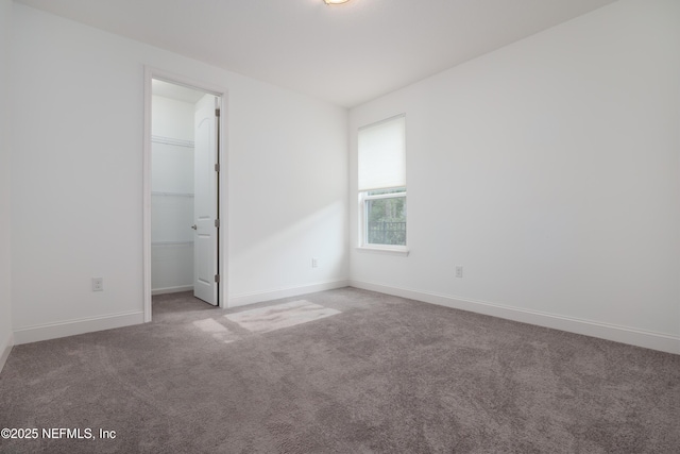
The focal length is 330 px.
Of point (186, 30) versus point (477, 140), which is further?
point (477, 140)

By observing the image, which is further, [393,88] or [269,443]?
[393,88]

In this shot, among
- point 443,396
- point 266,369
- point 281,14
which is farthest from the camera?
point 281,14

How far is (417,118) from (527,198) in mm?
1646

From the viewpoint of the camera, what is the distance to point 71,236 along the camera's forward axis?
108 inches

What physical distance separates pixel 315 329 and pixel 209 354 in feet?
3.02

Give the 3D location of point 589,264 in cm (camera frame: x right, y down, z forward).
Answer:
(207, 31, 272)

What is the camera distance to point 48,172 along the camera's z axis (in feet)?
8.70

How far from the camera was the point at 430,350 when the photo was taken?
244 cm

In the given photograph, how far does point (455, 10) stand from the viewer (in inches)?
104

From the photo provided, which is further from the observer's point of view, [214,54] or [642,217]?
[214,54]

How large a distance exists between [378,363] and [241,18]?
116 inches

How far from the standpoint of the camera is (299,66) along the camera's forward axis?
3621 millimetres

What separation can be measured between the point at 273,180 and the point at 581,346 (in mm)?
3477

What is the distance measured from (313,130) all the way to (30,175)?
9.92 feet

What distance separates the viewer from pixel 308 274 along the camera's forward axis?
177 inches

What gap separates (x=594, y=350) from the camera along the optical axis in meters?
2.41

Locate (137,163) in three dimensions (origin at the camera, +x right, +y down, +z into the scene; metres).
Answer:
(-1.90, -0.60, 3.07)

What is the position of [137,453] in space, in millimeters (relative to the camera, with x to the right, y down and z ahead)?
(-820, 917, 1326)

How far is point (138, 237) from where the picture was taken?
3.07 m

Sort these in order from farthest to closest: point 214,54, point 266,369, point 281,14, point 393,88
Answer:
point 393,88
point 214,54
point 281,14
point 266,369

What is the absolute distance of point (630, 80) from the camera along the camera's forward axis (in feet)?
8.27

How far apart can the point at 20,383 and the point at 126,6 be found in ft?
8.99
